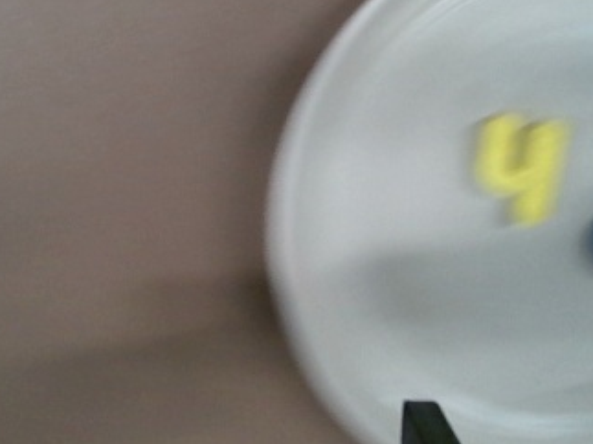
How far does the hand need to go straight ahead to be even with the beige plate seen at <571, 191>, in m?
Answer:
about 0.073 meters
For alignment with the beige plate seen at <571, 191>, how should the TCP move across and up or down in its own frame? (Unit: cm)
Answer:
11.9 centimeters right; 4.0 centimeters up
